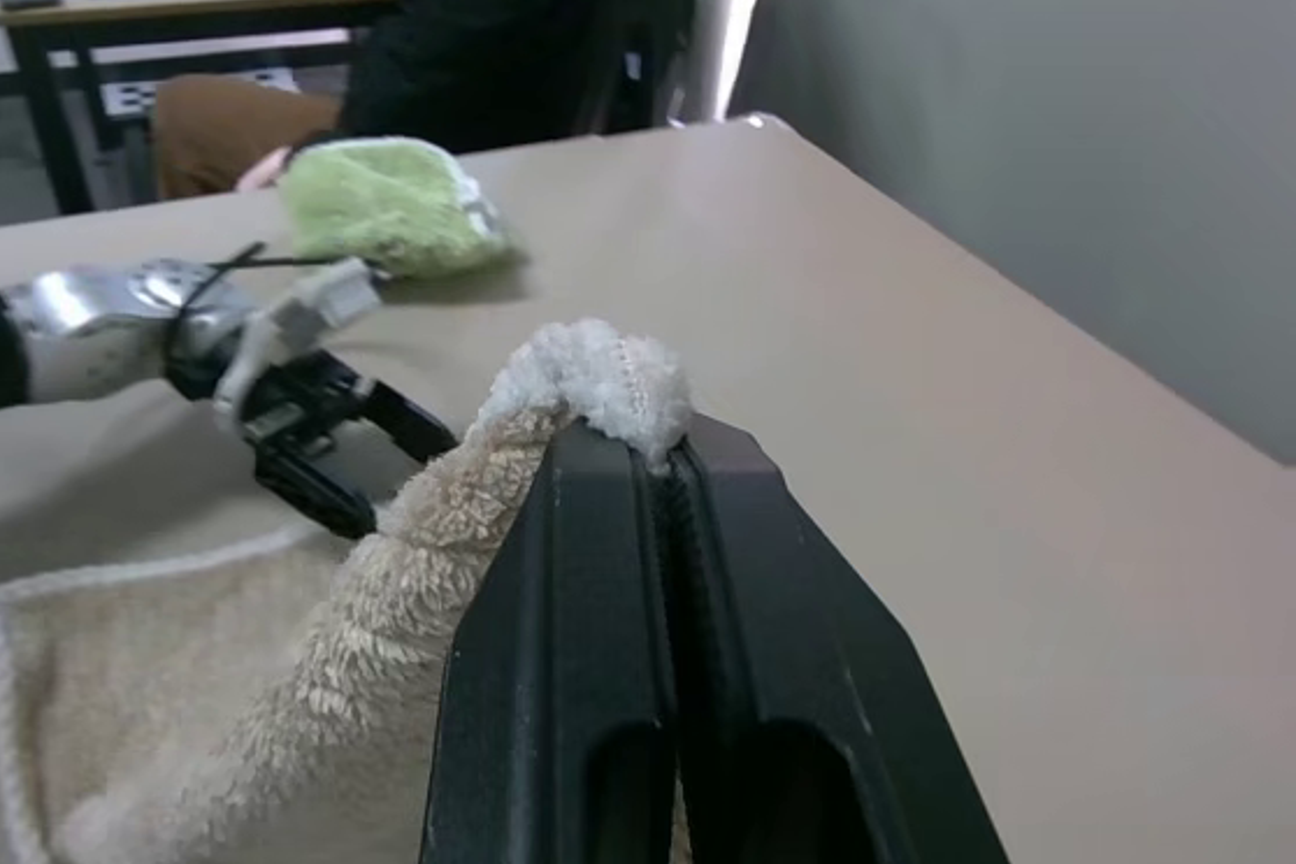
Can you estimate how wide the towel at [396, 203] actually is in centimeters? Just the number.
14.0
How far does the towel at [396, 203] lie from the point of view of this shot in centimeters? Just the number.
61.1
